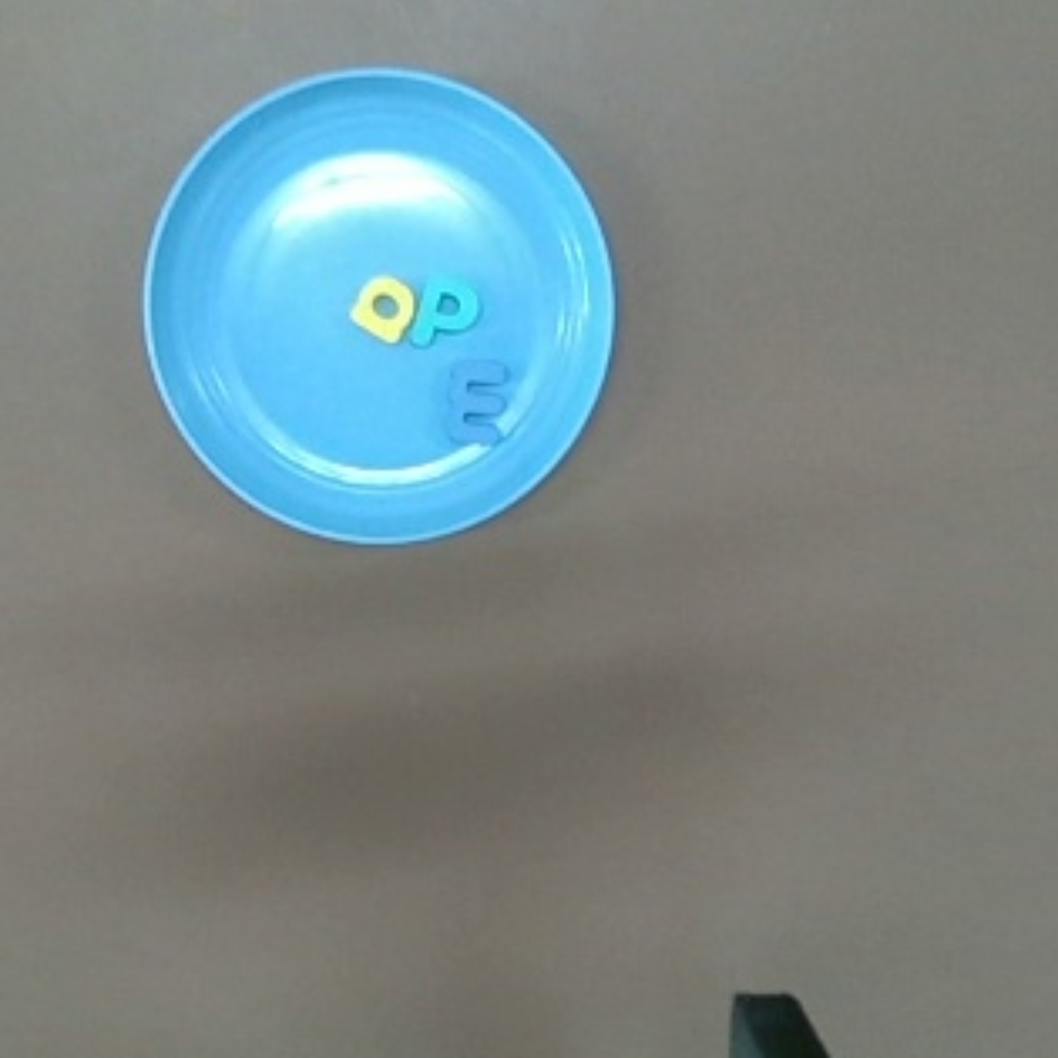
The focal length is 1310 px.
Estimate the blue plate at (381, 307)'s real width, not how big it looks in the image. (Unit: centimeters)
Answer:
19.6
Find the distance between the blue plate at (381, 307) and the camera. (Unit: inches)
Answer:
22.2
